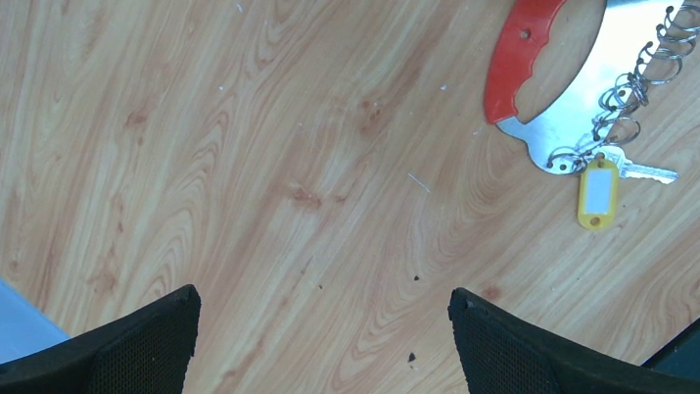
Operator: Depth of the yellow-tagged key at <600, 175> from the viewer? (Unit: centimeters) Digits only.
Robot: 28.4
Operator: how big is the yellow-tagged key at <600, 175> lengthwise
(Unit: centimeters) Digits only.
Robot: 5.0
